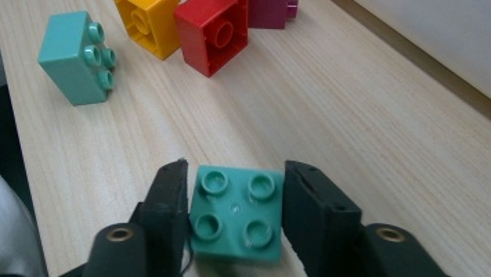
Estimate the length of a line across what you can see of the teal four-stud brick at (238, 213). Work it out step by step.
True size: about 2.8 cm
Endpoints: (192, 209), (281, 217)
Size in the image = sqrt((281 - 192)^2 + (217 - 209)^2) = 89 px
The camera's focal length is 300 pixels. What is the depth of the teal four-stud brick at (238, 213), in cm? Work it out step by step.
Distance from the camera = focal length * true size / size in the image = 300 * 2.8 / 89 = 9.4 cm
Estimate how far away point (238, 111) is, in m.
0.15
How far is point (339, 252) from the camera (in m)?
0.07
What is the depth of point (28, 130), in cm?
15.4
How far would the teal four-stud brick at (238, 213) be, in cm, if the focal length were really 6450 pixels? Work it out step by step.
Distance from the camera = focal length * true size / size in the image = 6450 * 2.8 / 89 = 202.9 cm
